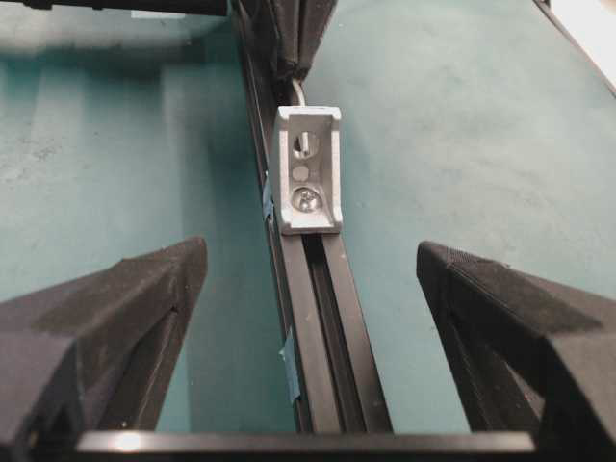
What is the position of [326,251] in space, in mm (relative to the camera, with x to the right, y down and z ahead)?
(9, 8, 182)

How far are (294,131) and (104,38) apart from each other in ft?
0.551

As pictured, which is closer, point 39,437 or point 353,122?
point 39,437

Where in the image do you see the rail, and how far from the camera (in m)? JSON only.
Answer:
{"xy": [322, 327], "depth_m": 0.169}

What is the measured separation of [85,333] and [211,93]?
0.691 feet

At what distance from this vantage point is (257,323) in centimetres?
20.4

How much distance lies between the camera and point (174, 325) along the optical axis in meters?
0.142

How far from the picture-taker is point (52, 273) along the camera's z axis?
8.14 inches

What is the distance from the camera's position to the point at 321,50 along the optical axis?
0.329 meters

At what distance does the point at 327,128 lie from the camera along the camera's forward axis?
7.40 inches

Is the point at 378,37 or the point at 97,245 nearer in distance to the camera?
the point at 97,245

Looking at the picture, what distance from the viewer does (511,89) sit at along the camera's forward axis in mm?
328

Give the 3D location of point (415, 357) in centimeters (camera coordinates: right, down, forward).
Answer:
(3.9, 4.4, 20.4)

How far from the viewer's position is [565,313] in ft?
0.338

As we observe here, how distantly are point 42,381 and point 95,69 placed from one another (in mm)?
231

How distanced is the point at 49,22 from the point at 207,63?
85 mm

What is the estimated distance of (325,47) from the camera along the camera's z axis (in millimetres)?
331

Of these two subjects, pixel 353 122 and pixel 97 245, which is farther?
pixel 353 122
